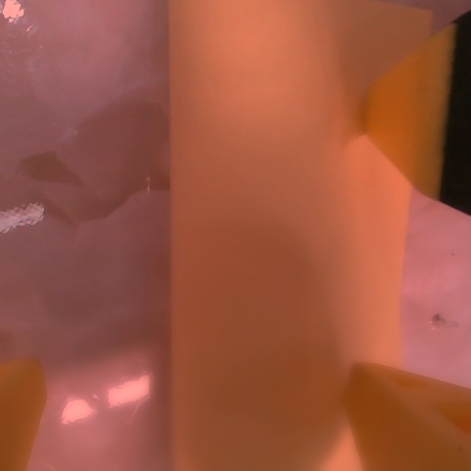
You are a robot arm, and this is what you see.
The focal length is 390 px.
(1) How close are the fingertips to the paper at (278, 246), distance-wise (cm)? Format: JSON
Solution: {"answer_cm": 4.5}
